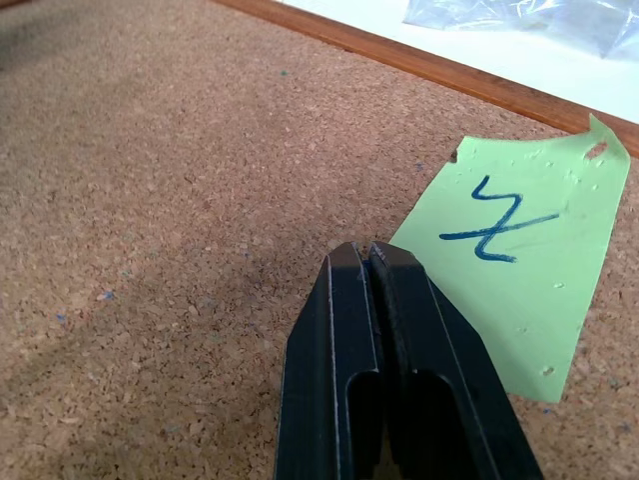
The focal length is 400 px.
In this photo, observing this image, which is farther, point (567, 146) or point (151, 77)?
point (151, 77)

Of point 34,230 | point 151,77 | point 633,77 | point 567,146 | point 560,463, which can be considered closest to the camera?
point 560,463

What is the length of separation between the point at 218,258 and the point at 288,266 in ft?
0.063

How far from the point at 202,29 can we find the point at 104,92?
2.54 inches

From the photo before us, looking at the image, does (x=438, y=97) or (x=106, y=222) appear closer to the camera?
(x=106, y=222)

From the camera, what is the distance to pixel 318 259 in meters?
0.108

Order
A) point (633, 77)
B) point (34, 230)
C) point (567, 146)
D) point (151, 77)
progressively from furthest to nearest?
point (633, 77) > point (151, 77) > point (567, 146) > point (34, 230)

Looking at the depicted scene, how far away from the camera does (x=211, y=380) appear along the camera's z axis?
87 mm

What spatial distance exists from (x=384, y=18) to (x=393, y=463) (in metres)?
0.231

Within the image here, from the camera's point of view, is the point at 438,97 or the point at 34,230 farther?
the point at 438,97

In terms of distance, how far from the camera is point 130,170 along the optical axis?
12.9cm

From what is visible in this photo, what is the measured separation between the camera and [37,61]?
0.173 metres

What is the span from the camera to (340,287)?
0.254 feet

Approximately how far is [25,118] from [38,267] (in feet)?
0.251

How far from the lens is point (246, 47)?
18.2 centimetres

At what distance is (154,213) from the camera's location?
0.117 m

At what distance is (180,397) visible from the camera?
0.278 ft

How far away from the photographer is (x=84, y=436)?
0.080m

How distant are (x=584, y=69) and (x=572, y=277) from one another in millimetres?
145

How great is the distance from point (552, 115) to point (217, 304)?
0.463 ft

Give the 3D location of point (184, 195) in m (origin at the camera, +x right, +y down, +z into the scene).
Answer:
(-0.040, -0.014, 0.122)

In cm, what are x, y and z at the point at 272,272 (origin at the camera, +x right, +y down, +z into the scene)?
(-1.1, 0.9, 10.5)

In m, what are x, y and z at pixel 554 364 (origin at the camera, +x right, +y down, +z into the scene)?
(0.055, 0.029, 0.090)
